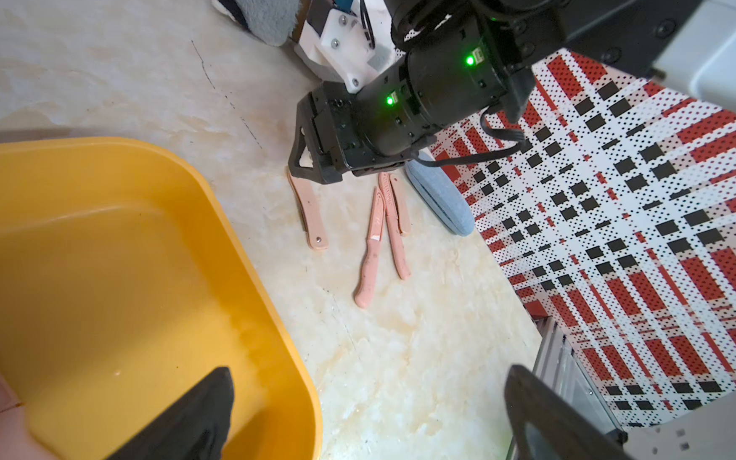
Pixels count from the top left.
[request] In three-dimensional space, how far apart are point x=301, y=222 and point x=480, y=15?
[reply] 23.6 cm
[request] Please tell me the depth of point x=586, y=270 as seen from the camera.
[reply] 52.6 cm
[request] How far is point x=348, y=432 from me, looking through this camera?
[reply] 25.9 cm
[request] Please report the distance between the lens and point x=480, y=15.
[reply] 14.8 cm
[request] How far is point x=301, y=222 from where the picture was taken?
[reply] 31.4 cm
[request] How far is it from point x=236, y=15 over to point x=324, y=144?
[reply] 25.8 cm
[request] If I'm looking through this camera, how far away is point x=324, y=144?
[reply] 21.8 cm
